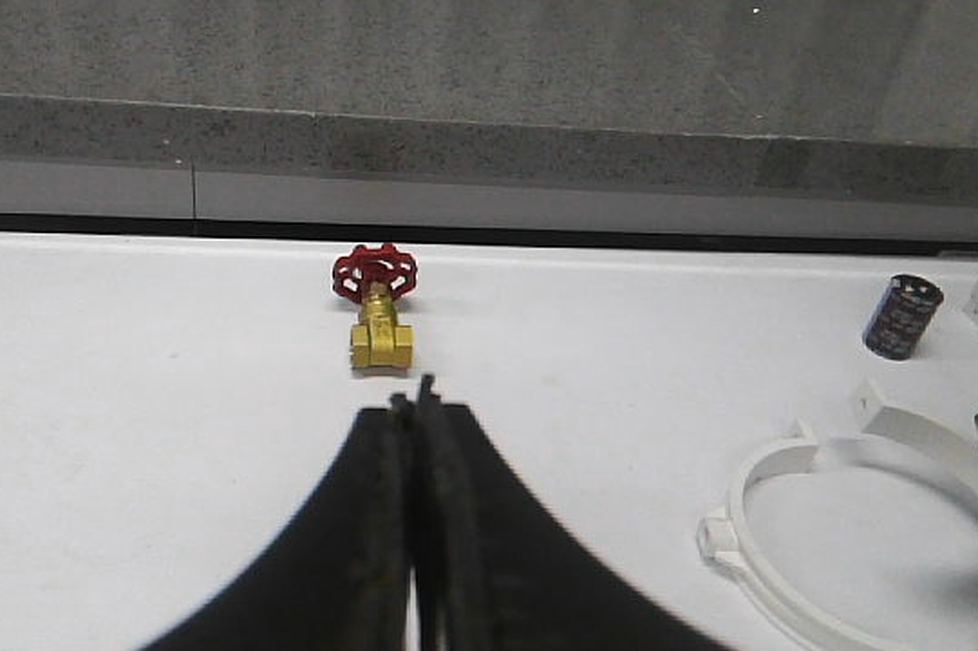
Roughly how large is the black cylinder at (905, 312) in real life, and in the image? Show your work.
Real span ≈ 5.3 cm
Endpoints: (883, 357), (922, 279)
Apparent span = sqrt((922 - 883)^2 + (357 - 279)^2) = 87 px
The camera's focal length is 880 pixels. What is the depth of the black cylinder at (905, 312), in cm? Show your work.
Distance from the camera = focal length * real span / apparent span = 880 * 5.3 / 87 = 53.6 cm
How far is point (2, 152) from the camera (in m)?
0.543
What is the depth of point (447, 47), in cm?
65.8
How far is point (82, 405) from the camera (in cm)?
45.9
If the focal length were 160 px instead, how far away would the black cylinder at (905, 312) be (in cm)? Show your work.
Distance from the camera = focal length * real span / apparent span = 160 * 5.3 / 87 = 9.7 cm
